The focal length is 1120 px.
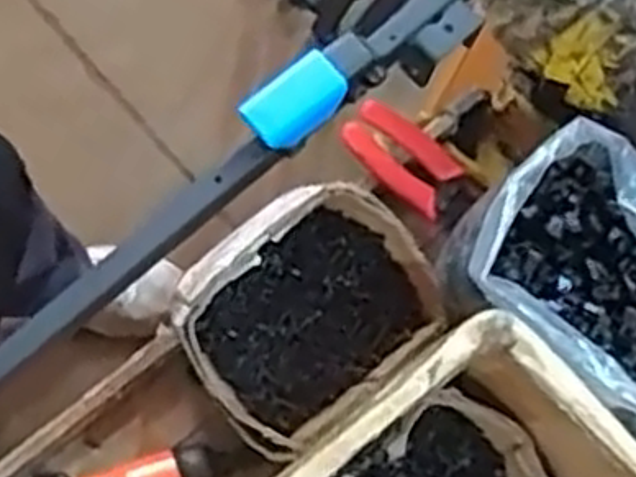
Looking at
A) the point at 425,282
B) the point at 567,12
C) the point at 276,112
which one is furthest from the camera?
the point at 425,282

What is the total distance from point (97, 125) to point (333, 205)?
0.856 meters

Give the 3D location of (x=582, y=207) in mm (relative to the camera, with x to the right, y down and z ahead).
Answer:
(164, -20, 709)

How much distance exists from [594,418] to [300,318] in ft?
0.792

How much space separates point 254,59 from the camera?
165.4 cm

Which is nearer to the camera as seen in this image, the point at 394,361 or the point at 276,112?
the point at 276,112

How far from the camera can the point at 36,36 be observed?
1.565 m

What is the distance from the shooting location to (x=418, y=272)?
30.86 inches

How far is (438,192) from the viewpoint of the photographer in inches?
33.57

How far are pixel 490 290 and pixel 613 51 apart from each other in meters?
0.168

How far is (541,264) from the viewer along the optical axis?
69.2 cm

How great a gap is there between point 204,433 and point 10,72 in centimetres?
93.3

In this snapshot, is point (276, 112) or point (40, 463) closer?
point (276, 112)

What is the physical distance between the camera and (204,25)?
65.37 inches

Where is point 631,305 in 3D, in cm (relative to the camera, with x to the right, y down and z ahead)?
(18.9, 4.0, 69.1)

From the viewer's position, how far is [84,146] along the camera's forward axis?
5.151 ft

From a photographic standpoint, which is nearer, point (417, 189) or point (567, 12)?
point (567, 12)

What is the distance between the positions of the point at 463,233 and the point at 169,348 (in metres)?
0.222

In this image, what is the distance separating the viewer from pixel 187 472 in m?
0.780

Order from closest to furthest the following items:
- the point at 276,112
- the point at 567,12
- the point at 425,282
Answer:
the point at 276,112 < the point at 567,12 < the point at 425,282

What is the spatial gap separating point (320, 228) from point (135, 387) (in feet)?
0.576

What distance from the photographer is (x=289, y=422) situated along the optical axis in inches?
30.87

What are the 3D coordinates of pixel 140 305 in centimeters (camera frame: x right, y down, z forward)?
(-22.8, 8.6, 142.6)
